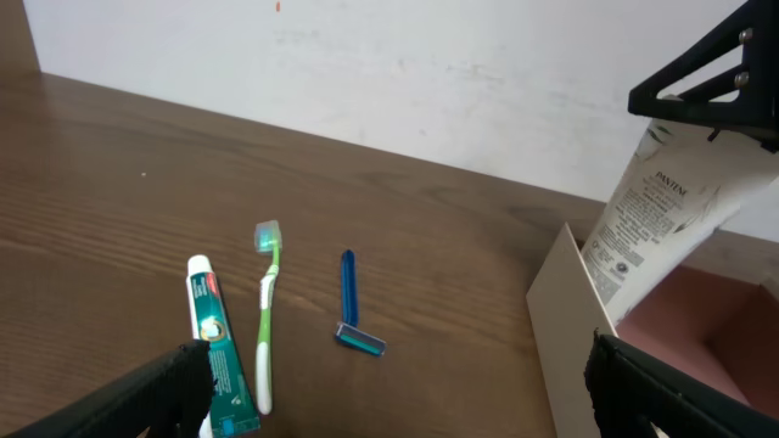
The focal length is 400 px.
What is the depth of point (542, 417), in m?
0.284
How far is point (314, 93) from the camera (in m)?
0.579
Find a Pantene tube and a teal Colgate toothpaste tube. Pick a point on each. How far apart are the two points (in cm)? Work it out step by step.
Pantene tube: at (696, 172), depth: about 22.5 cm
Teal Colgate toothpaste tube: at (234, 419), depth: about 23.1 cm
Difference across the image: about 30.5 cm
Depth difference = 23.1 - 22.5 = 0.6 cm
Total distance = sqrt(difference across the image^2 + depth difference^2) = sqrt(30.5^2 + 0.6^2) = 30.5 cm
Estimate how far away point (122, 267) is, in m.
0.316
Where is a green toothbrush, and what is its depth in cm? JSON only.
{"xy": [265, 232], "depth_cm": 37.0}
